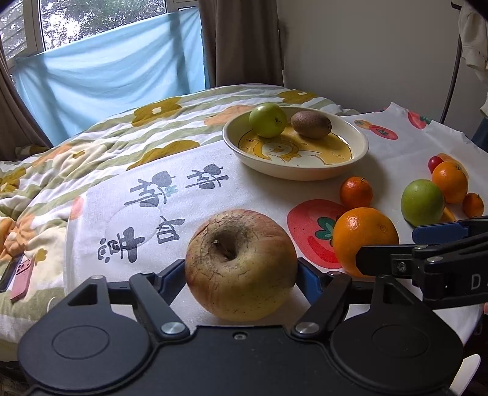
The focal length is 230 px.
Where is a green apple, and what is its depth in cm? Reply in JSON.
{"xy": [268, 117], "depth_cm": 30.1}
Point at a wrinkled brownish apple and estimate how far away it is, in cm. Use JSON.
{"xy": [241, 259], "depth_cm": 11.9}
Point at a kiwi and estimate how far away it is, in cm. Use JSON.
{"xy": [310, 124], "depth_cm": 30.7}
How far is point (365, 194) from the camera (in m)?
0.21
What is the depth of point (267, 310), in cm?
11.8
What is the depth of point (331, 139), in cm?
32.1
